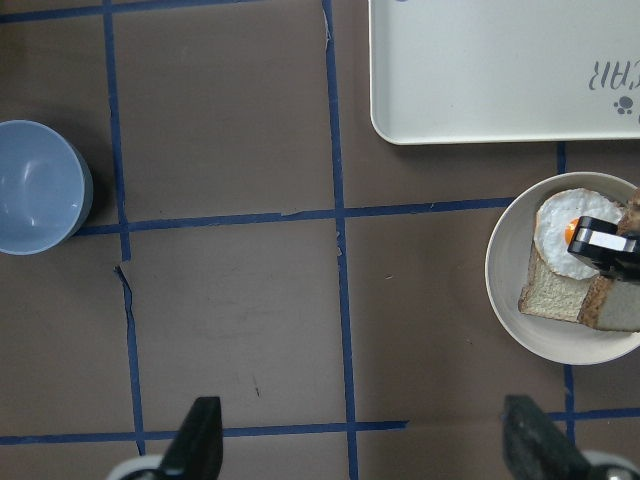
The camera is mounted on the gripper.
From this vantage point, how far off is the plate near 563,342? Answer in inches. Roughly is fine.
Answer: I'd say 19in.
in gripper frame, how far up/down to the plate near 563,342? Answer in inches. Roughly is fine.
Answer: Move 3in down.
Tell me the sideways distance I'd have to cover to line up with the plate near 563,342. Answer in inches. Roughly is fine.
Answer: It comes to 9in right.
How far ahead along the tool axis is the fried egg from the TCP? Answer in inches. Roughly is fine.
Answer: Estimated 13in.
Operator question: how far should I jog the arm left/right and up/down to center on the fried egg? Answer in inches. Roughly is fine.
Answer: Roughly 9in right and 2in up.
